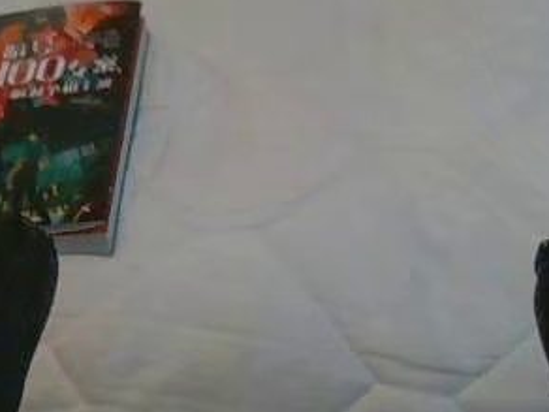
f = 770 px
Looking at this photo, would you say pixel (x=408, y=187) is nearer to the camera than pixel (x=17, y=266)?
Answer: no
What's the distance to the book at (x=6, y=125) from the camera position? In metres, please.
Answer: Its depth is about 0.441 meters.
distance from camera to pixel (x=361, y=91)? In metres, please.
Answer: The depth is 0.472 meters.
Pixel (x=166, y=333) is how far from the camera? In metres, please.
Answer: About 0.370 meters from the camera.
Need the closer of pixel (x=393, y=36) and pixel (x=100, y=396) to the camera.
Answer: Pretty sure it's pixel (x=100, y=396).
Looking at this photo, what's the depth of pixel (x=442, y=285)? In metres, please.
Answer: About 0.377 meters.
